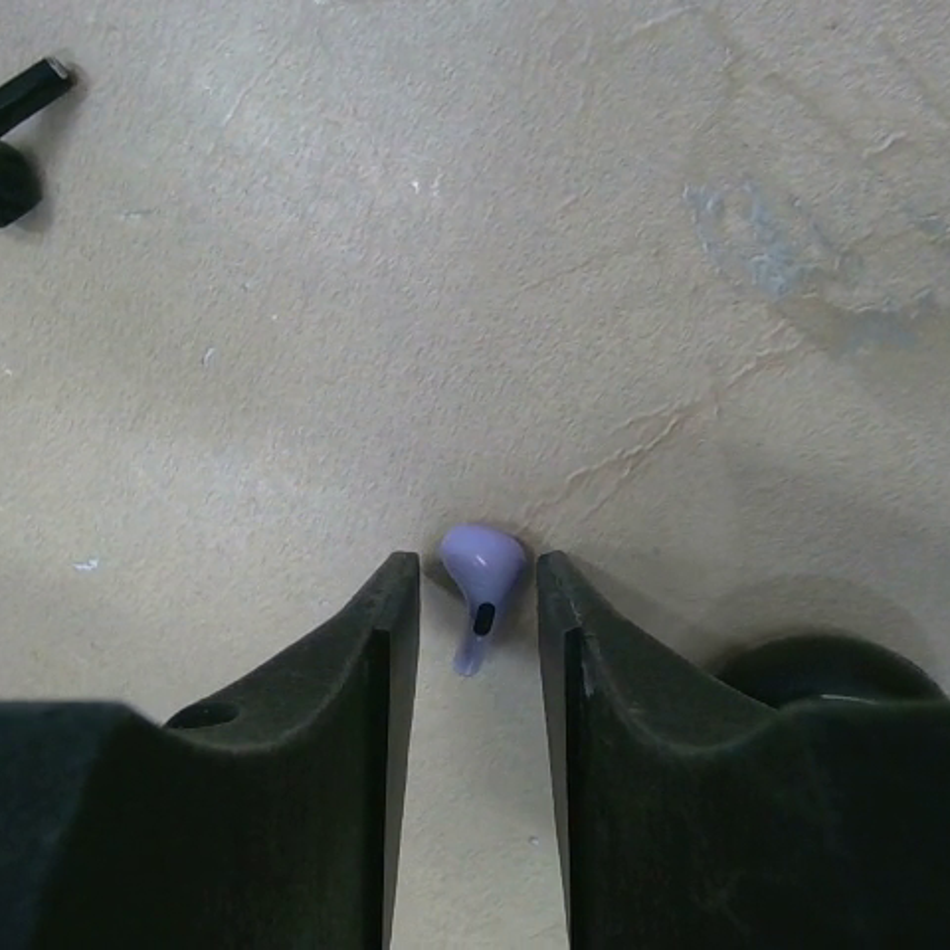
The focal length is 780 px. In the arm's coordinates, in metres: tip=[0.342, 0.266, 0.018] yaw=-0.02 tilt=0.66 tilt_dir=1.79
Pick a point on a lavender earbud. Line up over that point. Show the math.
Lavender earbud: at (485, 574)
Going straight down, the gripper lands at: (478, 567)
Offset right in the image ≈ 0.001 m
Offset up in the image ≈ -0.001 m
Image right, in the arm's axes = (cos(yaw), sin(yaw)) = (cos(-0.02), sin(-0.02)) = (1.000, -0.020)
Image up, in the arm's axes = (-sin(yaw), cos(yaw)) = (0.020, 1.000)
Move = offset right × image right + offset up × image up = 0.001 × (1.000, -0.020) + (-0.001) × (0.020, 1.000) = (0.001, -0.001) m
Goal = tip + move = (0.342, 0.266) + (0.001, -0.001) = (0.343, 0.265) m
Distance to move = √(0.001² + (-0.001)²) = 0.001 m
Already lined up (within 0.02 m)? 0.001 < 0.02, so yes
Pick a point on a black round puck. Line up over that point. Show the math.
Black round puck: at (828, 671)
Going straight down, the gripper lands at: (478, 567)
Offset right in the image ≈ 0.062 m
Offset up in the image ≈ -0.012 m
Image right, in the arm's axes = (cos(yaw), sin(yaw)) = (cos(-0.02), sin(-0.02)) = (1.000, -0.020)
Image up, in the arm's axes = (-sin(yaw), cos(yaw)) = (0.020, 1.000)
Move = offset right × image right + offset up × image up = 0.062 × (1.000, -0.020) + (-0.012) × (0.020, 1.000) = (0.062, -0.013) m
Goal = tip + move = (0.342, 0.266) + (0.062, -0.013) = (0.404, 0.253) m
Distance to move = √(0.062² + (-0.013)²) = 0.063 m
Already lined up (within 0.02 m)? 0.063 ≥ 0.02, so no
